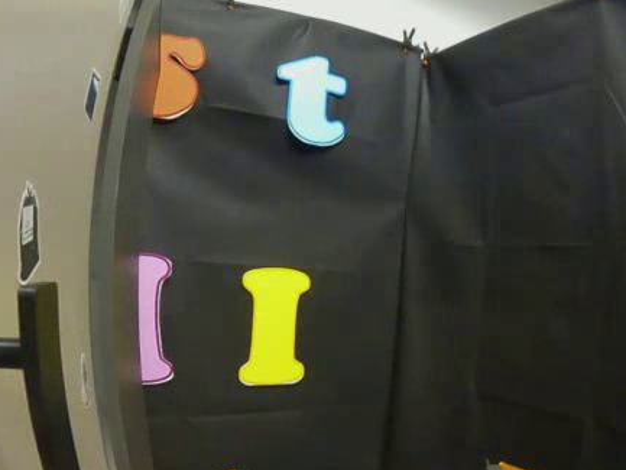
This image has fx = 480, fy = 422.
Is pixel (417, 440) less than 20 inches away from where the picture was taken? Answer yes or no.
Answer:
yes
I'd like to know how much farther pixel (438, 74) is than pixel (593, 213) from where the camera is.
Answer:
5.0 inches
Camera distance of pixel (113, 197)?
Answer:
4.3 inches
Is it the case that pixel (136, 64) is closer to the camera than pixel (589, 248)? Answer yes or no.
Answer:
yes
Depth to pixel (273, 109), please.
Answer:
11.5 inches
Length of the straight line joining pixel (438, 74) and pixel (589, 248)?
Answer:
7.8 inches
